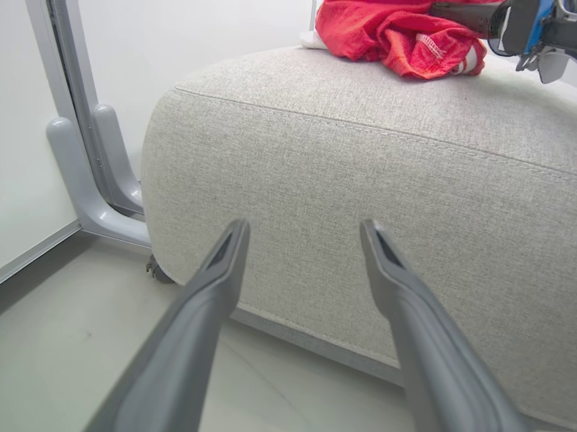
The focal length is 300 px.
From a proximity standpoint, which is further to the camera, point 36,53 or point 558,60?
point 36,53

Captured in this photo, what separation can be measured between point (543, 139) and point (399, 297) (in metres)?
0.21

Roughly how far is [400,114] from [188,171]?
18.7cm

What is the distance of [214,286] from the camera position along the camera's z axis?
7.9 cm

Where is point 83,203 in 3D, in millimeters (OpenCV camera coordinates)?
(-329, -21, 493)

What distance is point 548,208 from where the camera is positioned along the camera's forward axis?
17.4 centimetres

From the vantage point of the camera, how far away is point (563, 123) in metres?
0.20

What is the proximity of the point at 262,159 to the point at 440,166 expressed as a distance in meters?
0.13

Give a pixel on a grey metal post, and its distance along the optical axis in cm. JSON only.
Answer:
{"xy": [80, 150], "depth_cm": 46.7}

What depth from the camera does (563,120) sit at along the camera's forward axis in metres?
0.20

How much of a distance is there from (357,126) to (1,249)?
48.2 cm

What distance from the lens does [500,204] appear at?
182mm

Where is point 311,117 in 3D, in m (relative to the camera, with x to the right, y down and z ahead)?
(0.018, -0.076, 0.226)

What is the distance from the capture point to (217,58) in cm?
73.1

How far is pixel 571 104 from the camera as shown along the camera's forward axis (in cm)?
22.7

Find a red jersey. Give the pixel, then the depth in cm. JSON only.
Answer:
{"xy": [398, 29], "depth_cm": 26.3}

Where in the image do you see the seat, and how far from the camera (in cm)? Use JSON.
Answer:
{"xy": [412, 180], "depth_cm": 19.9}

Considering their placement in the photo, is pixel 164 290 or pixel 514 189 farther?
pixel 164 290

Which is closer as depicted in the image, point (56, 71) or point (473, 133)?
point (473, 133)

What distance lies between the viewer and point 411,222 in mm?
205
